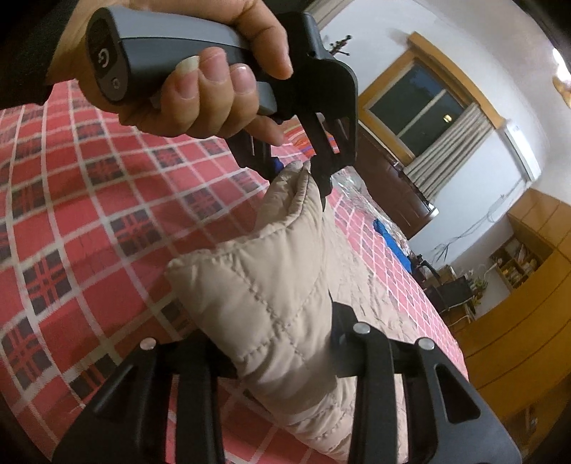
- If you measured straight from the surface at (416, 180) to the surface at (445, 247) with a ruler, what would you get?
- 1.01m
- If you measured straight from the surface at (381, 207) to the surface at (378, 147) with a ruler, what would you get?
- 0.74m
- If you measured straight from the surface at (405, 111) to the surface at (431, 145) with a ruler, what would you get?
- 0.58m
- Say the depth of the surface at (373, 89).
- 2.21m
- Which has the larger distance to the camera, the surface at (445, 247) or the surface at (431, 145)?
- The surface at (445, 247)
- What's the camera depth reading for the surface at (378, 147)?
- 2.35m
- what is distance of the surface at (405, 111) to the camera
- 2.16m
